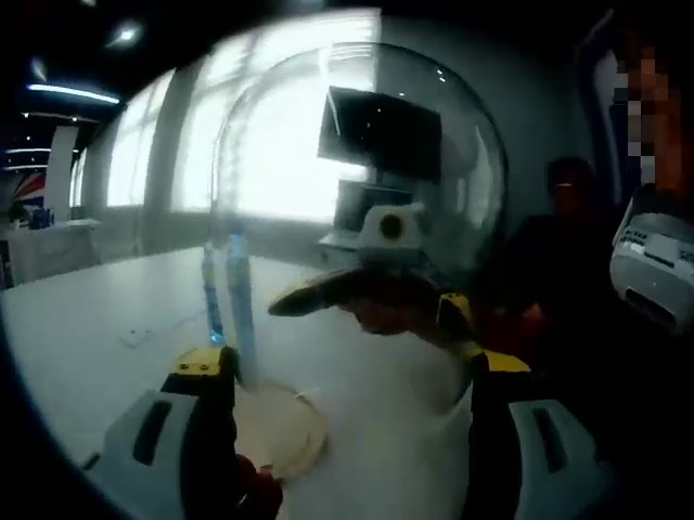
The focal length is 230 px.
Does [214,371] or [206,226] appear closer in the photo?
[214,371]

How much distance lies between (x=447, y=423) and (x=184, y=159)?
2.343m

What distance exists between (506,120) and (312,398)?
1571 mm

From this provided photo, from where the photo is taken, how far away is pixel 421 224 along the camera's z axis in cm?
24.9

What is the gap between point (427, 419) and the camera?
0.223 m

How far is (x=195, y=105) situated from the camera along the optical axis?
57.05 inches

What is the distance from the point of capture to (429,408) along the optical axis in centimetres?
24.3

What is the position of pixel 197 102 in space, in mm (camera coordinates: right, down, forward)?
(-1484, -1436, 1442)

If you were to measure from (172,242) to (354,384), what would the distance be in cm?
210.3

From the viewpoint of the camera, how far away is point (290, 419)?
19.8cm

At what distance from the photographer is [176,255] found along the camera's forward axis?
84.4cm

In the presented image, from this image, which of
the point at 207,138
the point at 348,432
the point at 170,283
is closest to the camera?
the point at 348,432

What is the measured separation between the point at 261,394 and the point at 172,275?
61.6 cm

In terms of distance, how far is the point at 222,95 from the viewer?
4.598 ft

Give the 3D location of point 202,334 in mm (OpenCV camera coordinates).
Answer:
(-285, 153, 343)

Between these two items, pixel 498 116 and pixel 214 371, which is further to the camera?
pixel 498 116

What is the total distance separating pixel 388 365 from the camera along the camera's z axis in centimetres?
34.9

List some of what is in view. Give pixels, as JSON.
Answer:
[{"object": "clear glass dome cover", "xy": [358, 206]}, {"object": "Mizone bottle", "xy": [236, 303]}]
